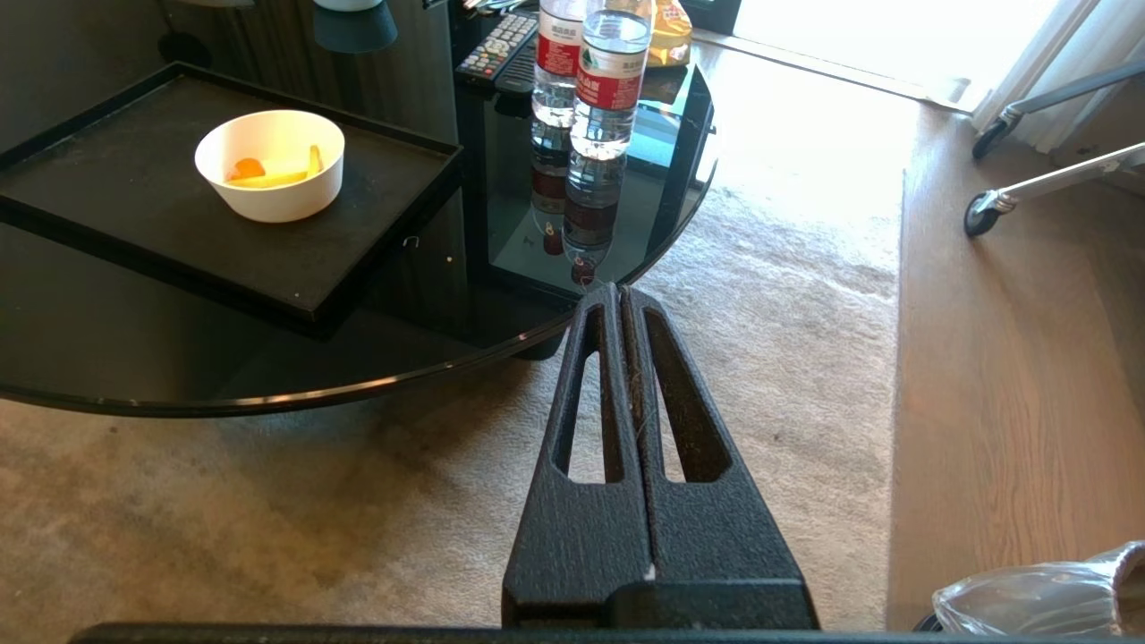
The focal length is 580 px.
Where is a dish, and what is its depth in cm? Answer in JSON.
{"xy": [271, 165], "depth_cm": 53.9}
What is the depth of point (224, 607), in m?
0.699
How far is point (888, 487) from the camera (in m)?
0.896
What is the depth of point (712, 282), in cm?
113.4
